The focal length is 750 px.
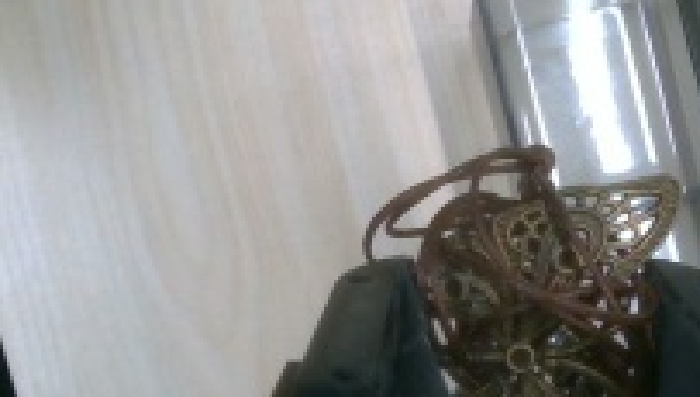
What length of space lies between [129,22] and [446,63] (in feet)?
0.303

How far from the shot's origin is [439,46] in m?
0.223

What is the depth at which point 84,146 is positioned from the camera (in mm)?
232

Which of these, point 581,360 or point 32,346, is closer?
point 581,360

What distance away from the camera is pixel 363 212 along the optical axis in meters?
0.223

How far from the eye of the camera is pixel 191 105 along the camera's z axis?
230 mm

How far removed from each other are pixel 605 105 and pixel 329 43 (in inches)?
3.26

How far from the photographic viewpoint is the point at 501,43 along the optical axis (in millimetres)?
219

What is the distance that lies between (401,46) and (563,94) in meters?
0.050

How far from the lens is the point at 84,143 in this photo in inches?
9.15

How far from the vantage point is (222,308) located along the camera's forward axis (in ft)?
0.742

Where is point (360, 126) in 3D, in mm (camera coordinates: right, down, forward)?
(4, -21, 224)

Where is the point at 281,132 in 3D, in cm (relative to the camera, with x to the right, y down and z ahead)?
(-1.9, -1.9, 22.6)

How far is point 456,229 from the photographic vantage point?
113 millimetres

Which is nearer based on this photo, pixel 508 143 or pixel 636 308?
pixel 636 308

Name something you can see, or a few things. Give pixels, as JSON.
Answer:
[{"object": "brown cord", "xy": [550, 346]}]

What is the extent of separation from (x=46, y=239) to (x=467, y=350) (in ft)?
0.534
